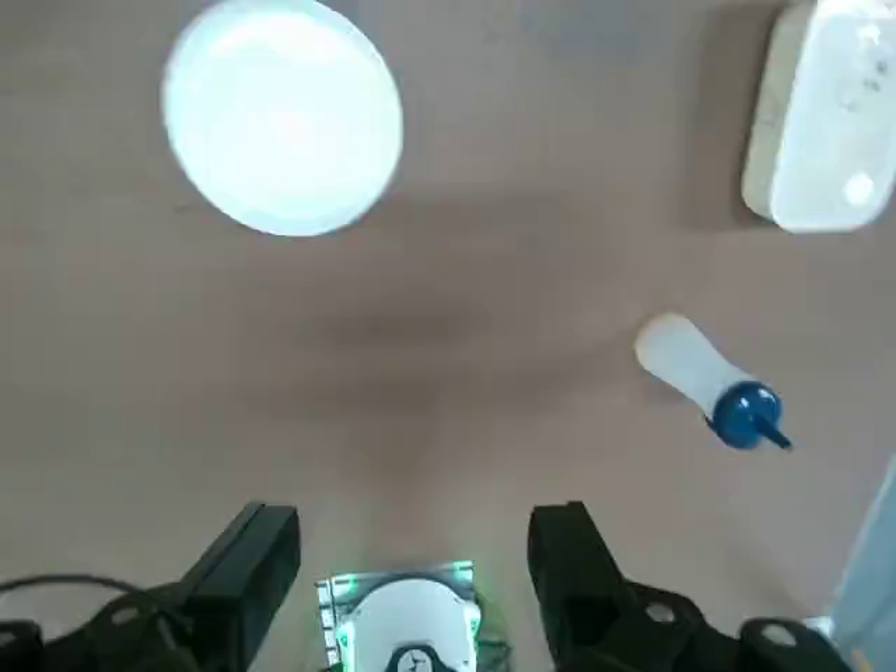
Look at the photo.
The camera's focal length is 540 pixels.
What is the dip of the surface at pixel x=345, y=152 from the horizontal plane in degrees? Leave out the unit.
7
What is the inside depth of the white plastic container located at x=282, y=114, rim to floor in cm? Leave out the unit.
1.7
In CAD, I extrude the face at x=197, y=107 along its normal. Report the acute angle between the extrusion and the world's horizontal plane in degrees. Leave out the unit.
69
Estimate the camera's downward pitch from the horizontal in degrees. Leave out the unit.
65
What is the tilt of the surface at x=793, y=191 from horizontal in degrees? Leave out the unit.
1
